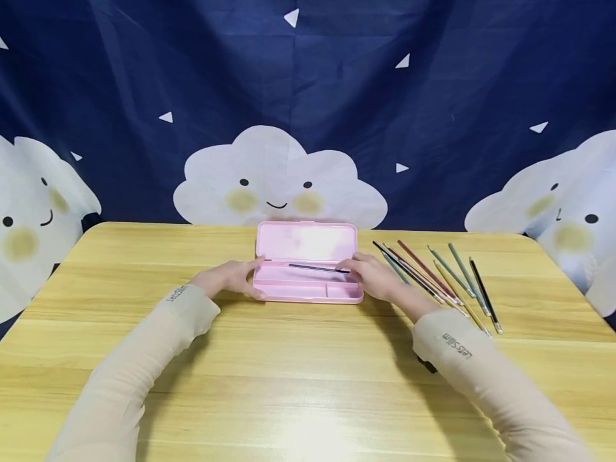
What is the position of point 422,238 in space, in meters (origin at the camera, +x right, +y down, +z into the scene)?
(0.249, 0.018, 0.686)

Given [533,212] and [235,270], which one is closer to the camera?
[235,270]

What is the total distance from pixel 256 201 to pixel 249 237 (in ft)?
0.30

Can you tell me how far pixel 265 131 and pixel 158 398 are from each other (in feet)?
1.58

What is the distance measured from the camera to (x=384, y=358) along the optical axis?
1.568 feet

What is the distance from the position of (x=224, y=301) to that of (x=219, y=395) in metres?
0.17

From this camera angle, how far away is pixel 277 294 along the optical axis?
52.8 centimetres

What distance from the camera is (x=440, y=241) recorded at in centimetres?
68.2

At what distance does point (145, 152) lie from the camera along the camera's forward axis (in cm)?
53.8

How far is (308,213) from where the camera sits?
654 mm

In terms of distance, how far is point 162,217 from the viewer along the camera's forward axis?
0.66 meters

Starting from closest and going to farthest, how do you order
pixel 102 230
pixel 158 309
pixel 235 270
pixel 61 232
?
pixel 158 309 < pixel 235 270 < pixel 61 232 < pixel 102 230

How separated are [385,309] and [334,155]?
322mm

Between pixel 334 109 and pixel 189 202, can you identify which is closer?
pixel 334 109

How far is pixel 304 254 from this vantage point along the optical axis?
60.0 centimetres

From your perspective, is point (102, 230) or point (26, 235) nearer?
point (26, 235)

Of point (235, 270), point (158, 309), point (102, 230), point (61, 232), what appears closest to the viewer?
point (158, 309)

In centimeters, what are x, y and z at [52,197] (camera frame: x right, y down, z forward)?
(-50.7, -7.4, 55.3)

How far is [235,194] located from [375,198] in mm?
293

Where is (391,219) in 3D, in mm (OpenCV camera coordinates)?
(182, -29, 680)

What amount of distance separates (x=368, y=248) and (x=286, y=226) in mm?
185

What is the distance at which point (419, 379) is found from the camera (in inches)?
17.90

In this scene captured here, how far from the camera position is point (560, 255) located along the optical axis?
639 mm
